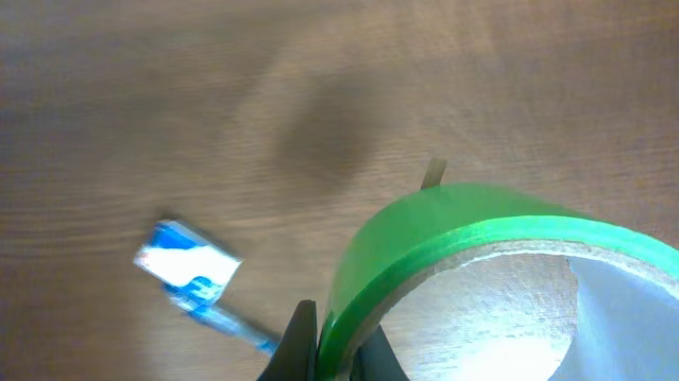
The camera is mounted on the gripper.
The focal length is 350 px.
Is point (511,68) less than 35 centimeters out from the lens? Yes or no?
Yes.
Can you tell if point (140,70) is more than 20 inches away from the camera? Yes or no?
No.
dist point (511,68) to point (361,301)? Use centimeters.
Approx. 21.2 centimeters.
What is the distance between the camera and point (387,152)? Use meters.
Approx. 0.225 meters.
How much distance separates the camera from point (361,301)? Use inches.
Approx. 2.6 inches.
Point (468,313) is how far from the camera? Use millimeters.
Approx. 225 millimeters.
